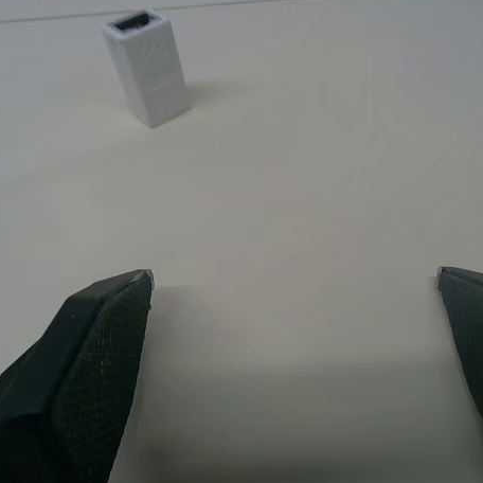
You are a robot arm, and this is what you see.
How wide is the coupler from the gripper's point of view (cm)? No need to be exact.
2

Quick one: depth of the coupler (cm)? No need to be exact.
14

